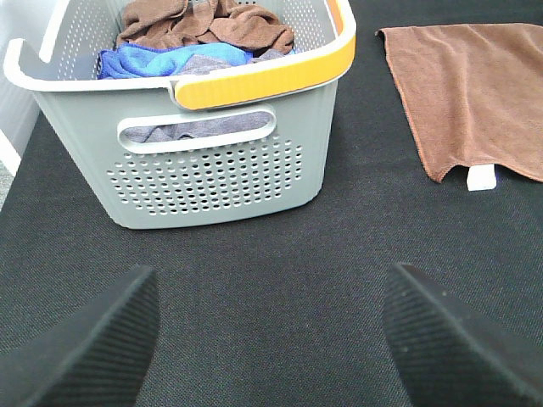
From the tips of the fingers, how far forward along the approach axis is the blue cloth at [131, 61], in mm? roughly 409 mm
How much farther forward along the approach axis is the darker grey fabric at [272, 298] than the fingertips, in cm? roughly 21.6 cm
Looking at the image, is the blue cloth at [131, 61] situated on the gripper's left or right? left
